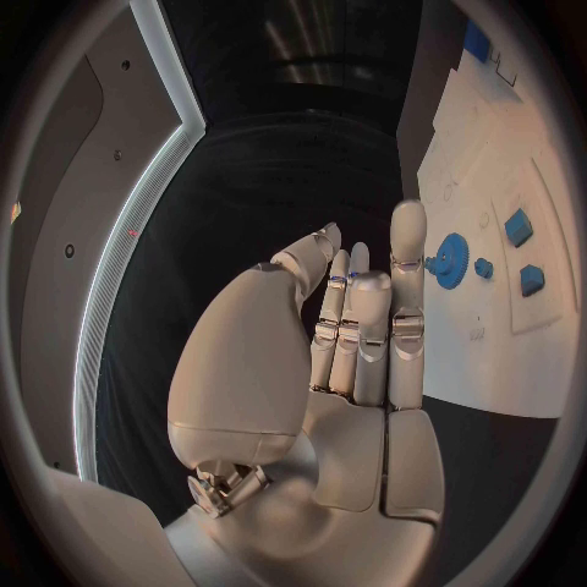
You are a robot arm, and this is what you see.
A string stretched from the spot at pixel (314, 111) to the spot at pixel (354, 208) would measure 71cm.
Measured from the camera, the spot at pixel (314, 111) is 85cm away.
The camera is separated from the spot at pixel (354, 208) by 66cm.
Looking at the spot at pixel (267, 133) and the spot at pixel (252, 241), what sits nearer the lens is the spot at pixel (252, 241).
